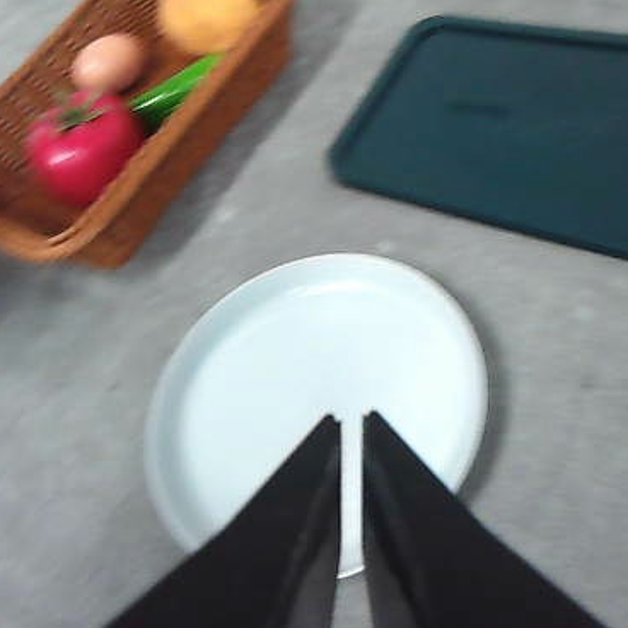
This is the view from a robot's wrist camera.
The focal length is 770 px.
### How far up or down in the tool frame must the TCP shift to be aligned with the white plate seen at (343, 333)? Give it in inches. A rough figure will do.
5 inches down

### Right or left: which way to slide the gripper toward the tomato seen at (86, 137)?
left

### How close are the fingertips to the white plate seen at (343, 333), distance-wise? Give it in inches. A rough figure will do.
12 inches

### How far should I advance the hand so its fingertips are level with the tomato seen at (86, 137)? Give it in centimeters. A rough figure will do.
40 centimeters

